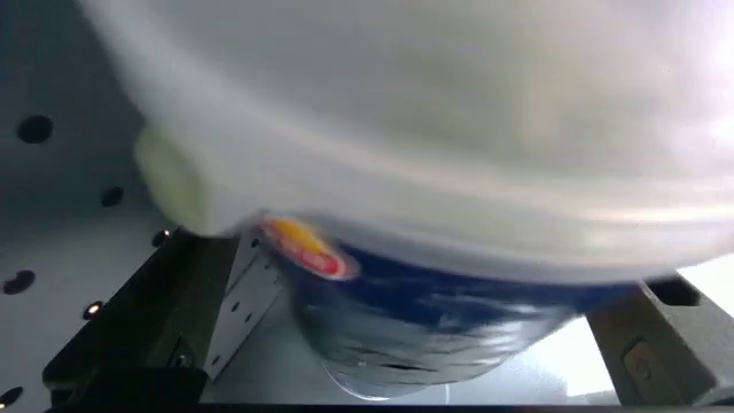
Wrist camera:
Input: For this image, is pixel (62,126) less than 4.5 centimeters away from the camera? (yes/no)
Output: no
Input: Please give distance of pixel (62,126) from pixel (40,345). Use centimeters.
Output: roughly 5.6 centimeters
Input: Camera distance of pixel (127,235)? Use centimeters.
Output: roughly 10.2 centimeters
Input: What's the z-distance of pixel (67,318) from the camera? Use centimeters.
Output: roughly 9.7 centimeters
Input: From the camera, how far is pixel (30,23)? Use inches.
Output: roughly 2.6 inches
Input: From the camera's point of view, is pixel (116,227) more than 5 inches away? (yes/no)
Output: no
